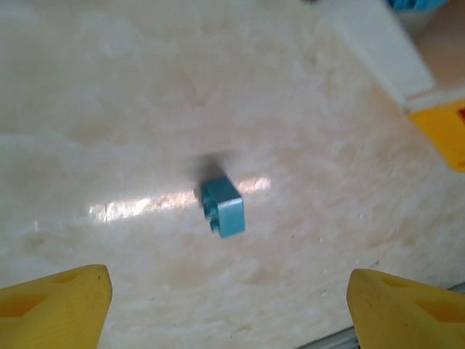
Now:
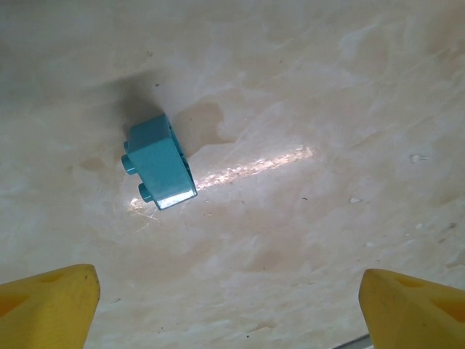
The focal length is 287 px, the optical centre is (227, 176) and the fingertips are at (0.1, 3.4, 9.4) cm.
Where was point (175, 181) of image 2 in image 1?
[237, 223]
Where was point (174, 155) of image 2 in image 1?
[240, 208]
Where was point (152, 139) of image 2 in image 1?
[229, 195]
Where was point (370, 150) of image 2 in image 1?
[336, 208]
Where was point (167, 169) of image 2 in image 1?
[235, 216]
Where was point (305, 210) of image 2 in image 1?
[291, 243]
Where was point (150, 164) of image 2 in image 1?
[227, 212]
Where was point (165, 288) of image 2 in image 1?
[187, 292]
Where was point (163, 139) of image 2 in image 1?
[237, 198]
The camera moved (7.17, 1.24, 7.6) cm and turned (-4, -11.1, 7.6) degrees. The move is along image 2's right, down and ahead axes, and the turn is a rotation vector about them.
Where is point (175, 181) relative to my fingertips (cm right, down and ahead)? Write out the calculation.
Match in image 1: (237, 223)
Lens distortion: small
With the camera's turn undone = (237, 223) rotated by (4, 11.1, -7.6) degrees = (298, 198)
Disparity in x = 298 - 175 = 123 px
Pixels from centre = 298 - 227 = 71 px
Depth = (focal length · move right - pixels from centre · move ahead) / disparity = (287 · 7.17 - 71 · 7.6) / 123 = (2057.79 - 539.6) / 123 = 1518.19 / 123 = 12.3 cm
Right of the camera = (x - centre x) · depth / focal length = (175 - 227) · 12.3 / 287 = -2.2 cm
Down from the camera = (y - centre y) · depth / focal length = (181 - 176) · 12.3 / 287 = 0.2 cm
Offset = (right, down, depth) - fingertips = (-2.2, 0.2, 12.3) - (0.1, 3.4, 9.4) = (-2.3, -3.2, 2.9) cm
If I closed now, would that point be between the fingertips? no
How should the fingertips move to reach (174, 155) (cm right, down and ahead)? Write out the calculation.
Match in image 1: (240, 208)
Lens distortion: small
With the camera's turn undone = (240, 208) rotated by (4, 11.1, -7.6) degrees = (300, 183)
Disparity in x = 300 - 174 = 126 px
Pixels from centre = 300 - 227 = 73 px
Depth = (focal length · move right - pixels from centre · move ahead) / disparity = (287 · 7.17 - 73 · 7.6) / 126 = (2057.79 - 554.8) / 126 = 1502.99 / 126 = 11.9 cm
Right of the camera = (x - centre x) · depth / focal length = (174 - 227) · 11.9 / 287 = -2.2 cm
Down from the camera = (y - centre y) · depth / focal length = (155 - 176) · 11.9 / 287 = -0.9 cm
Offset = (right, down, depth) - fingertips = (-2.2, -0.9, 11.9) - (0.1, 3.4, 9.4) = (-2.3, -4.3, 2.5) cm
If I closed now, would that point be between the fingertips? no
